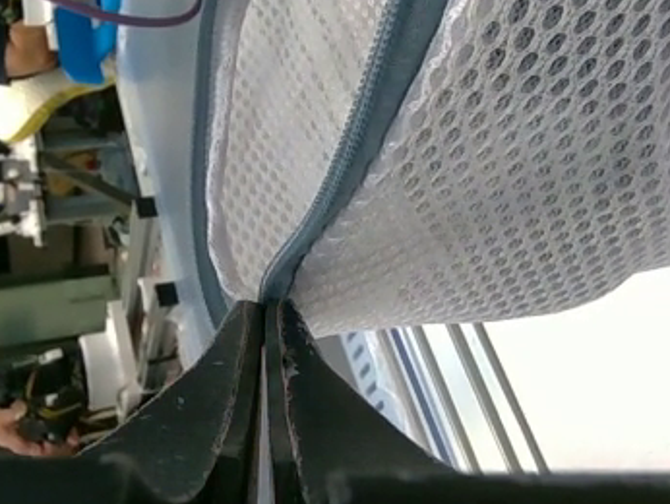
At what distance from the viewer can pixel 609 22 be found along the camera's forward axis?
0.349 ft

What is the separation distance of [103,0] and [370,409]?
1.090m

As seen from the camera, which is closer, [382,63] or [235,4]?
[382,63]

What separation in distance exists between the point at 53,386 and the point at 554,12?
1050 mm

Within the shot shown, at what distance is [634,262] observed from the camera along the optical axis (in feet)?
0.481

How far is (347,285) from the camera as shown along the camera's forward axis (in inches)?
5.43

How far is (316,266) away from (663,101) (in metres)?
0.062

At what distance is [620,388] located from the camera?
0.840ft

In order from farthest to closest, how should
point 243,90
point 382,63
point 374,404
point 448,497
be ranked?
point 374,404 > point 243,90 > point 382,63 > point 448,497

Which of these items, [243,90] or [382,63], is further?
[243,90]

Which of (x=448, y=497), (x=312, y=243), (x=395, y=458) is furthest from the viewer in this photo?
(x=312, y=243)

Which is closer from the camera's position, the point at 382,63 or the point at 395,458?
the point at 395,458

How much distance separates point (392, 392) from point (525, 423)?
3.98 inches

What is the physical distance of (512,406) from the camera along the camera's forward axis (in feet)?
1.027

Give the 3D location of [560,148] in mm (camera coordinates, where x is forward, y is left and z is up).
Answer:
(122, -36, 17)

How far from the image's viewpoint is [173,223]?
83.5 cm

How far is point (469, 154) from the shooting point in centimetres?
11.9

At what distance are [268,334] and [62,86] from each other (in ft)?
5.909

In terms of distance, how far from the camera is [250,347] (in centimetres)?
11.5

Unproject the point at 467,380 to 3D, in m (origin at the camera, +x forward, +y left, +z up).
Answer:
(0.340, -0.057, -0.056)

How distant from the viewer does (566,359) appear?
10.94 inches

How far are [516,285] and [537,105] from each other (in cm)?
4.2

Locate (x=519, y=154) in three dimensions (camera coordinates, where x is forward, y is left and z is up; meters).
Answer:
(0.121, -0.029, 0.016)
